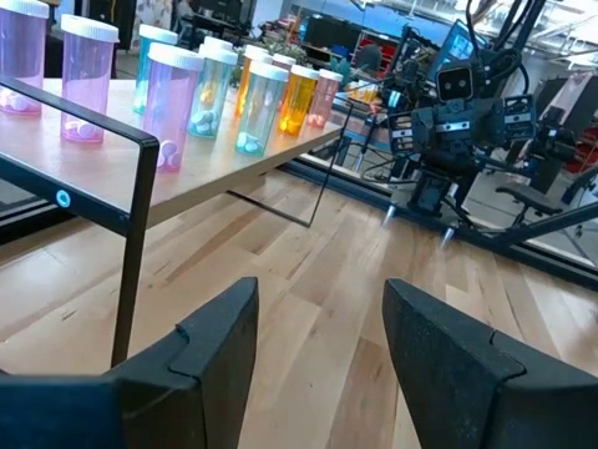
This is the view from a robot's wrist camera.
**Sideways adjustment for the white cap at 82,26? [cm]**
Left 11.2 centimeters.

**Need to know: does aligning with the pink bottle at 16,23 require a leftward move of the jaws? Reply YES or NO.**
YES.

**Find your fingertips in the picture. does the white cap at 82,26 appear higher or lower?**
Higher.

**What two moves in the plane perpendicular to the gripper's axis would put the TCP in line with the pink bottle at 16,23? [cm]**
Left 15.6 centimeters, then up 8.5 centimeters.

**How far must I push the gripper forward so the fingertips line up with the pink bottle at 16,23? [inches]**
5.4 inches.

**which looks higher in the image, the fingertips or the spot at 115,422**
The fingertips.

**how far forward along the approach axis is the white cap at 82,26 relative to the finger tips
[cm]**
11.9 centimeters.

